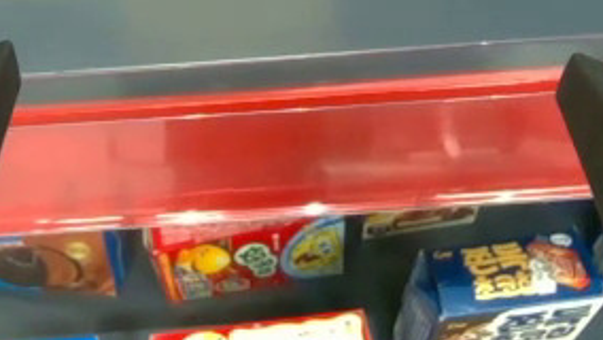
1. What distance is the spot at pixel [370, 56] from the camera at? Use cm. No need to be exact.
20cm
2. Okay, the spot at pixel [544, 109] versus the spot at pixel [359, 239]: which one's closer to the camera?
the spot at pixel [544, 109]
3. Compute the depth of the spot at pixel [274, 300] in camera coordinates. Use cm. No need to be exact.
59cm
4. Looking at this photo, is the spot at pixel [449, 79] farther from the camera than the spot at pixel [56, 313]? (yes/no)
no
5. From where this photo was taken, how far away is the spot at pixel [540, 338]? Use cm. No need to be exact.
48cm
